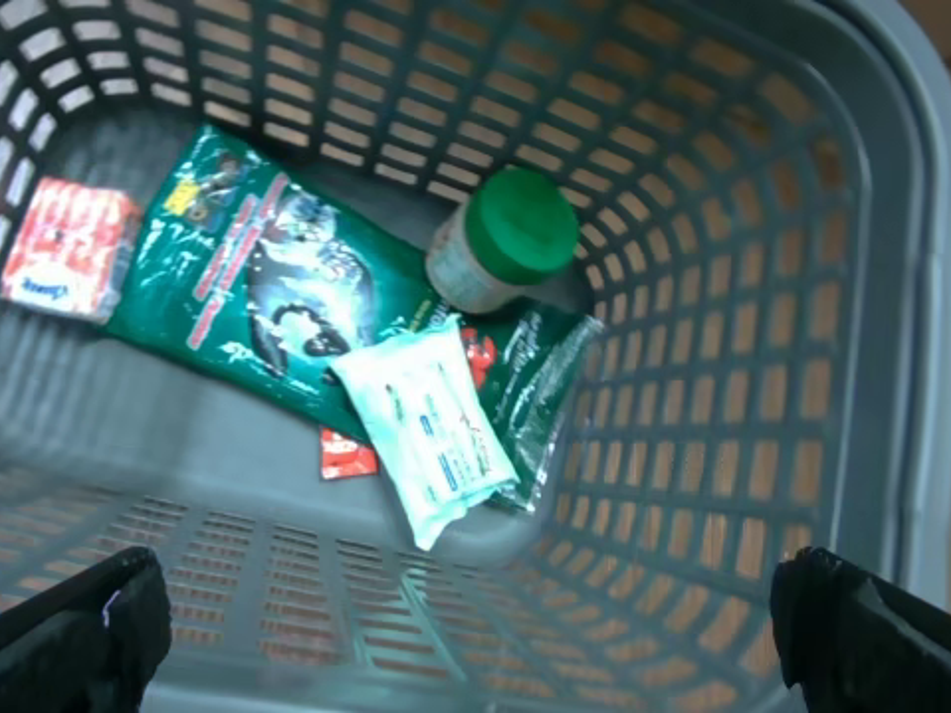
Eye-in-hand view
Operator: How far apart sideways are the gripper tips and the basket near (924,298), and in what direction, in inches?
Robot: Right: 6.4in.
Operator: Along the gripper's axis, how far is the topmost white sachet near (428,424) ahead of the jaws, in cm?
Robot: 25.3cm.
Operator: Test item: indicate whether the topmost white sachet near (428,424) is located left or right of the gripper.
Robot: Left.
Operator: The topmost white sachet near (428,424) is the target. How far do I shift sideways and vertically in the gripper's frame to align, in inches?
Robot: Left: 1.2in, down: 5.1in.
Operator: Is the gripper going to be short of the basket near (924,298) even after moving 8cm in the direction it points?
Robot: Yes.
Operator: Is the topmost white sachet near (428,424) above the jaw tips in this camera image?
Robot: Yes.
